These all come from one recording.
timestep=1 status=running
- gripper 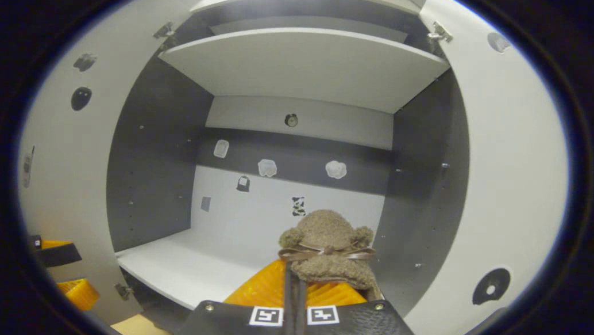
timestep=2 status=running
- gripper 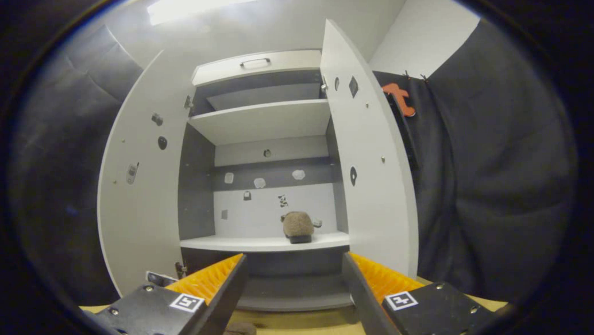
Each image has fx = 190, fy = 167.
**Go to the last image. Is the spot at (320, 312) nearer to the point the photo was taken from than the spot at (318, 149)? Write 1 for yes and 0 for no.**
1

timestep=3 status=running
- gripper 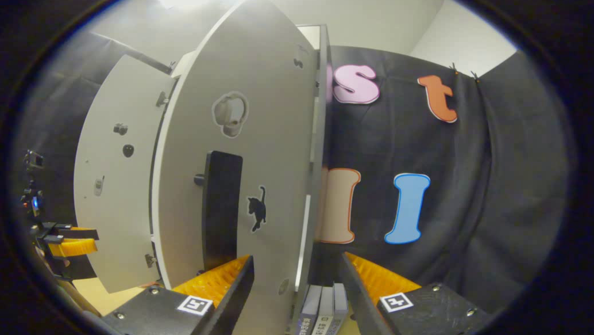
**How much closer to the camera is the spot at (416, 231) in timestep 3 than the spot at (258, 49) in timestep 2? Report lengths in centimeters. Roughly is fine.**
101 cm.

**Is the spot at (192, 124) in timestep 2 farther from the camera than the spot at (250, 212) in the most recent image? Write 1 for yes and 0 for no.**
1

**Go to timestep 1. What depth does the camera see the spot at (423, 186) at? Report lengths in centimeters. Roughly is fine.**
Roughly 24 cm.

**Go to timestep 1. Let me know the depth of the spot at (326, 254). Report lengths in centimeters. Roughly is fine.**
Roughly 11 cm.

